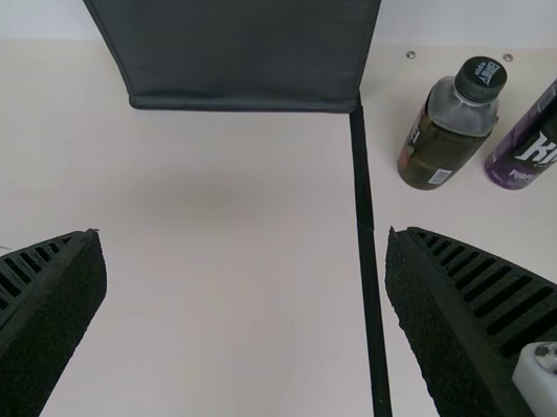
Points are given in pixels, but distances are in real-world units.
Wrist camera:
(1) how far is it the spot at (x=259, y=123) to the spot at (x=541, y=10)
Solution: Around 41.0 cm, point to point.
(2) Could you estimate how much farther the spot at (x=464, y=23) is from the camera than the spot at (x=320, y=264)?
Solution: Around 11.8 cm, I think.
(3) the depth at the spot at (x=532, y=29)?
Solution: About 57.9 cm from the camera.
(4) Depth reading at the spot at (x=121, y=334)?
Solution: Around 41.7 cm.
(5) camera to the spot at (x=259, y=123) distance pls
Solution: Its depth is about 53.5 cm.
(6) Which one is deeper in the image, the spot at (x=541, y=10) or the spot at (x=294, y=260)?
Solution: The spot at (x=541, y=10) lies farther out.
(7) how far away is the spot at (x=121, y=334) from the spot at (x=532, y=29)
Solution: It's about 66.5 cm.
